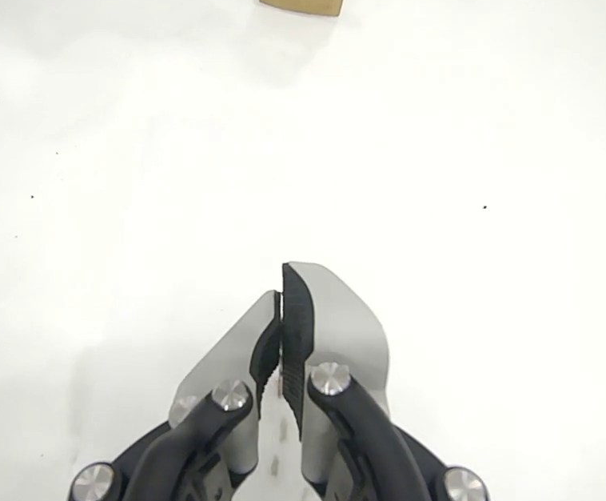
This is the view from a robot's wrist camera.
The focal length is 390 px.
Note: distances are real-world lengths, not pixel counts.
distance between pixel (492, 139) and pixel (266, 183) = 4.7 inches.
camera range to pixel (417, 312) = 6.9 inches.
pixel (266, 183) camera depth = 7.2 inches.
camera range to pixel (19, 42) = 7.5 inches.
